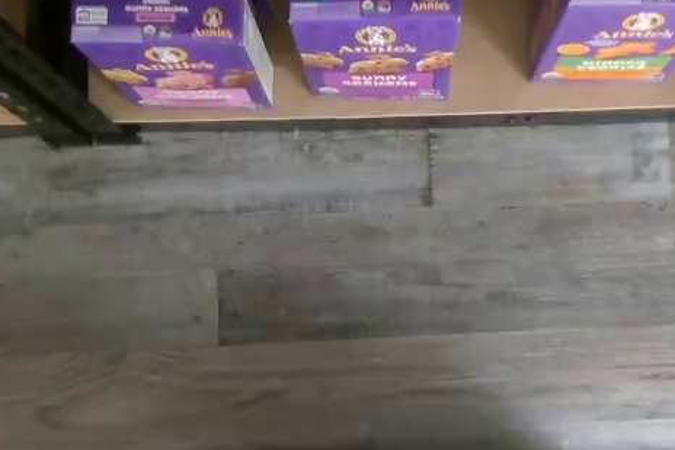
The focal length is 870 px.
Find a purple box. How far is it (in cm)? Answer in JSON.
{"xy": [374, 29], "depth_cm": 72.7}
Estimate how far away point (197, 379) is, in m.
0.953
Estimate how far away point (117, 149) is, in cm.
97.7
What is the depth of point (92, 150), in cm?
97.8
